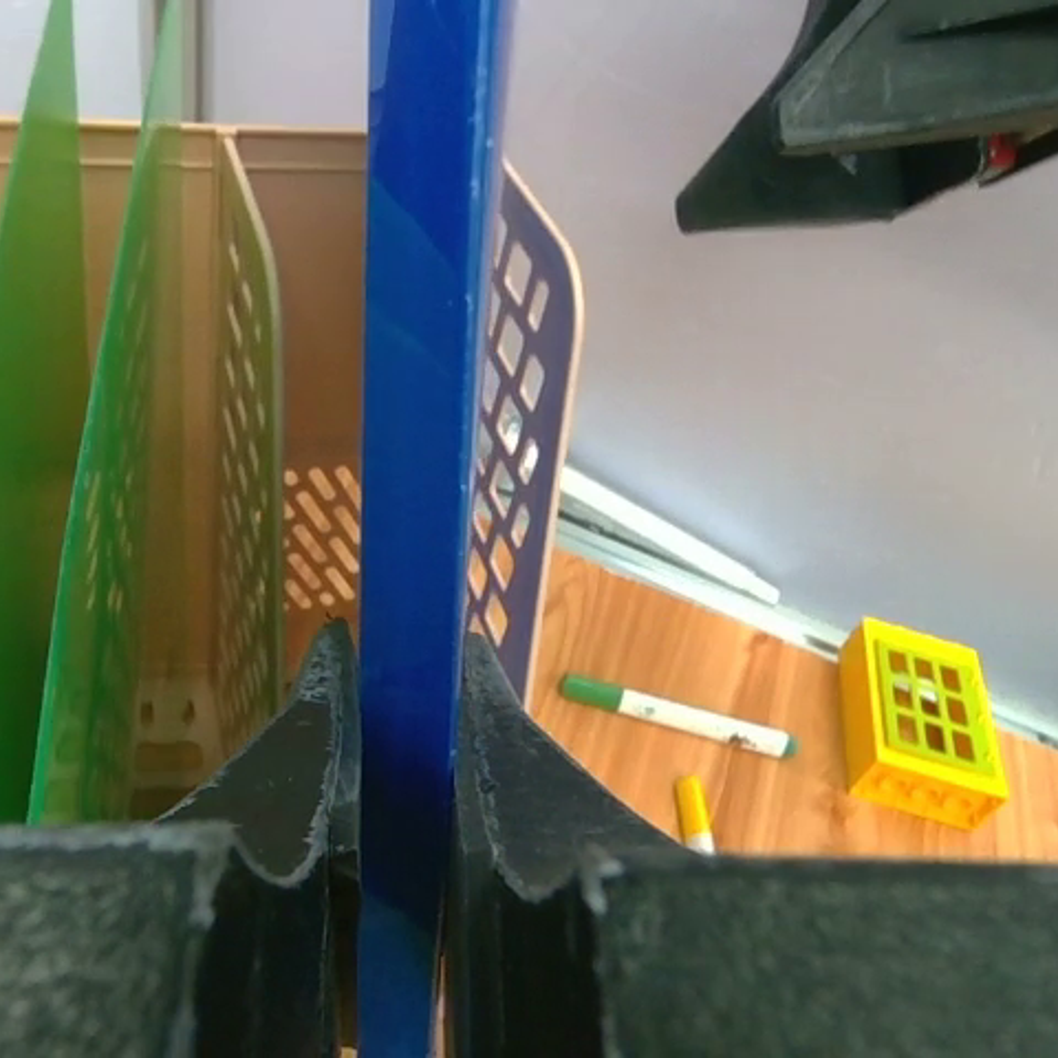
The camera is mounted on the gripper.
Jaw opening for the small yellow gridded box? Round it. 7 cm.
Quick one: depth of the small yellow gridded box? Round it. 49 cm.
